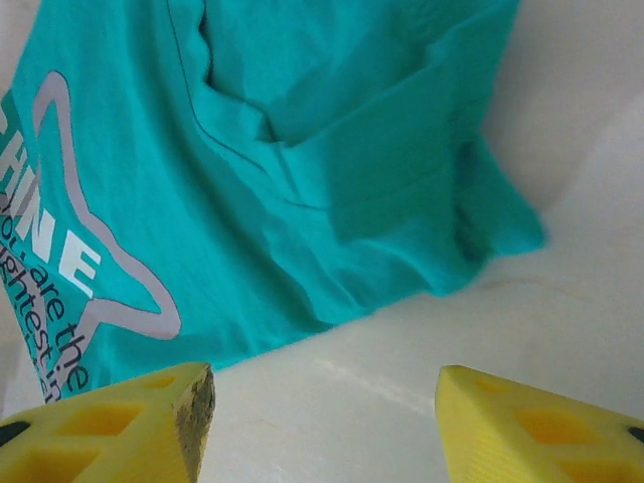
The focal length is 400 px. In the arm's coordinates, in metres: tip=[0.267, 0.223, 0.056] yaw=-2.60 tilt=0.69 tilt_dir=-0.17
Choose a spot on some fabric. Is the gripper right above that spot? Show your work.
Fabric: pixel (211, 230)
Going straight down, the gripper lands at: (391, 341)
Error right in the picture ≈ -0.061 m
Error up in the picture ≈ 0.036 m
Picture right, in the arm's axes = (cos(yaw), sin(yaw)) = (cos(-2.60), sin(-2.60)) = (-0.857, -0.516)
Picture up, in the arm's axes = (-sin(yaw), cos(yaw)) = (0.516, -0.857)
Move = error right · picture right + error up · picture up = -0.061 · (-0.857, -0.516) + 0.036 · (0.516, -0.857) = (0.071, 0.001) m
Goal = tip + move = (0.267, 0.223) + (0.071, 0.001) = (0.338, 0.224) m
Length of the move = √(0.071² + 0.001²) = 0.071 m
Lined up (within 0.02 m)? 0.071 ≥ 0.02, so no
